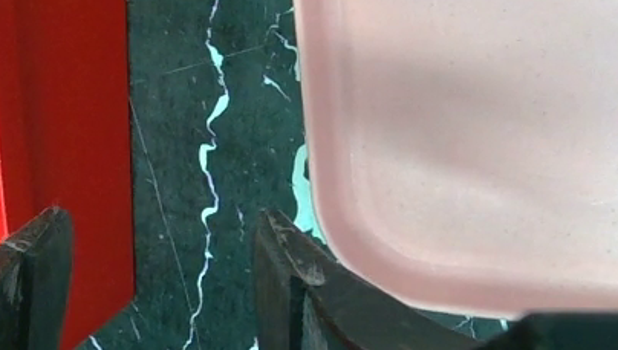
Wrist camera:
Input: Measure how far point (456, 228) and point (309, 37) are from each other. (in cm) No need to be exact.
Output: 7
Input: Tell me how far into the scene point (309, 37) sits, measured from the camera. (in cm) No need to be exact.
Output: 20
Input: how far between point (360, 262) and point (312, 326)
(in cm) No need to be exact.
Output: 14
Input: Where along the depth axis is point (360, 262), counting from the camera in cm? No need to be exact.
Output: 22
